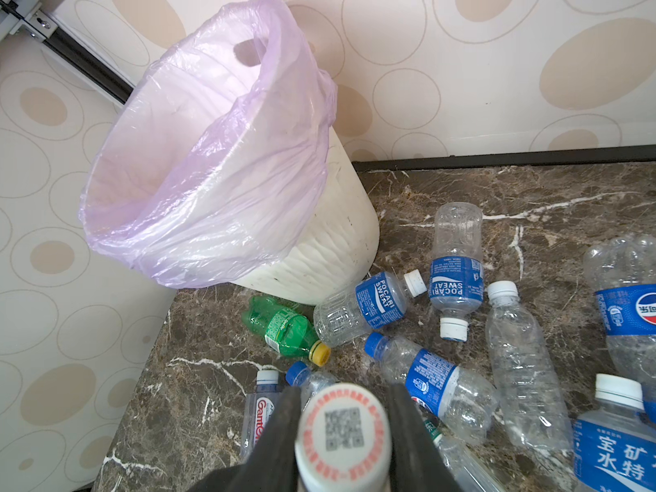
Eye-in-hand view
lateral/vertical alignment correction for the bin seen at (215, 169)
Report lengths in cm.
left 8.8, up 4.4
Give the depth of the bin seen at (215, 169) relative to the camera. Report lengths in cm. Digits only.
19.2
